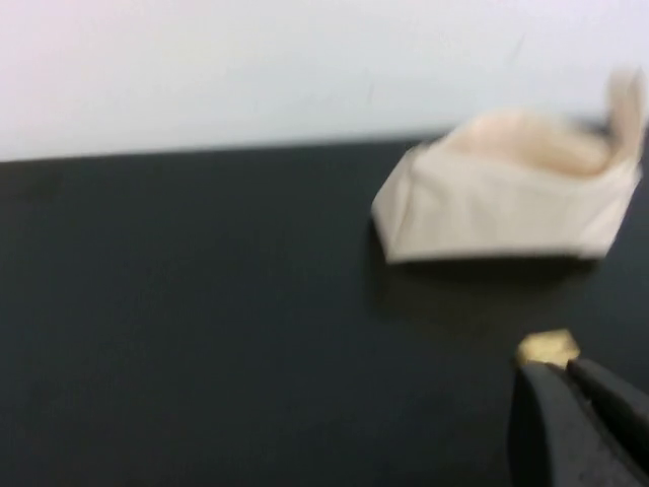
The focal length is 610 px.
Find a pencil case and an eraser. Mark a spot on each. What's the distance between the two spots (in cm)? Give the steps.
Pencil case: at (507, 203), depth ≈ 45.8 cm
Eraser: at (548, 348), depth ≈ 44.9 cm
Offset across the image ≈ 11.0 cm
Depth offset = 45.8 − 44.9 = 0.9 cm
Total distance = √(offset across the image² + depth offset²) = √(11.0² + 0.9²) = 11.0 cm
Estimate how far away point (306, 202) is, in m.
0.541
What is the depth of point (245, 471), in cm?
37.7
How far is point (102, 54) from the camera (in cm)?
48.8
